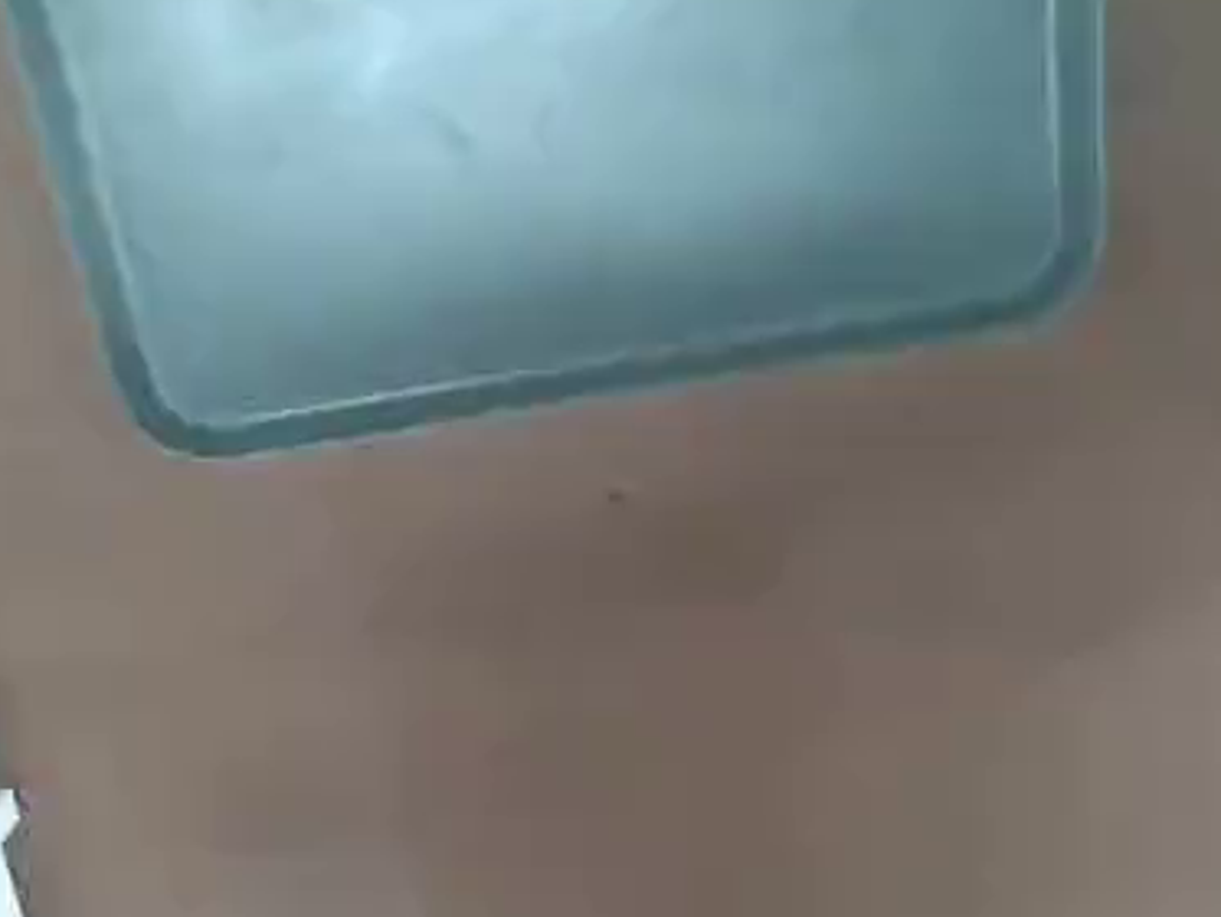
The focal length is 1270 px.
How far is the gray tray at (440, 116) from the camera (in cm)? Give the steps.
True size ~ 36.1 cm
Edge pixels: (44, 135), (1101, 135)
Apparent size = 1101 - 44 = 1057 px
Depth = focal length * true size / apparent size = 1270 * 36.1 / 1057 = 43.4 cm
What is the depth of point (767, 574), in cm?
48.9
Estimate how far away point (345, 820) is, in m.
0.526
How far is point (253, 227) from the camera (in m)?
0.440
